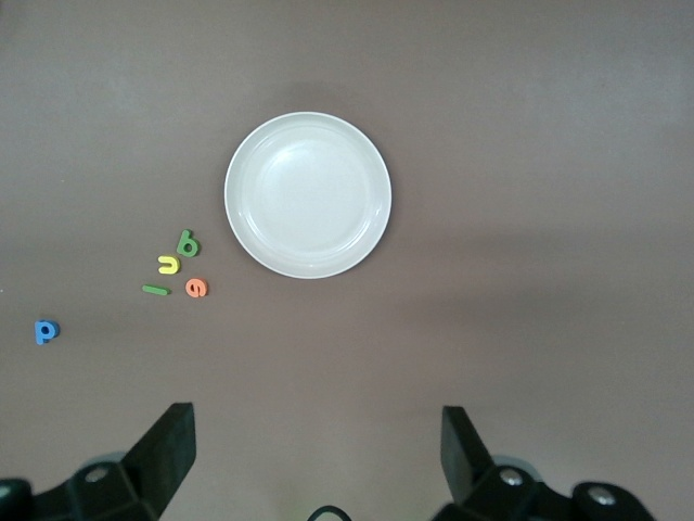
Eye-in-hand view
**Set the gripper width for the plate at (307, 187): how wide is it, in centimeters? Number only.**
19.7

